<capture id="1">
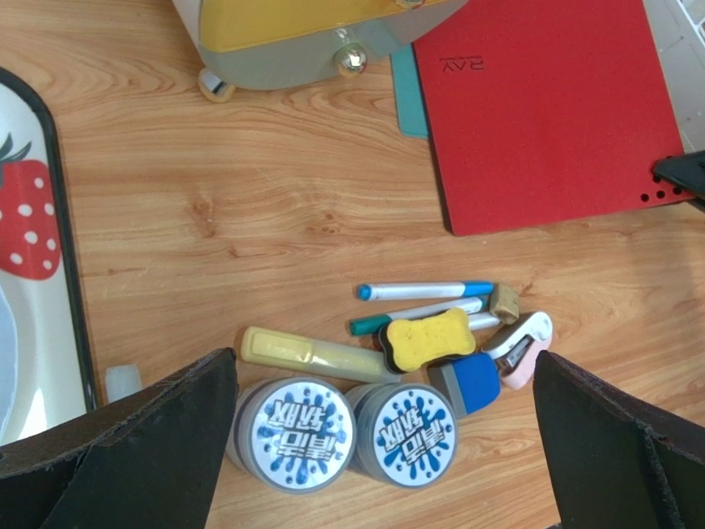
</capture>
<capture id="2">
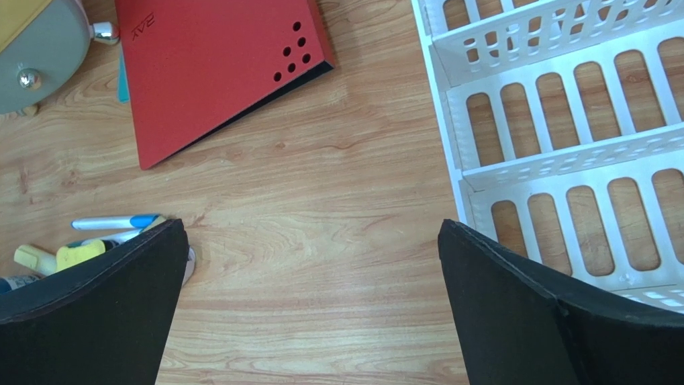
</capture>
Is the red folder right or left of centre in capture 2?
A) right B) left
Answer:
B)
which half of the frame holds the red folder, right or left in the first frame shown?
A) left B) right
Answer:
B)
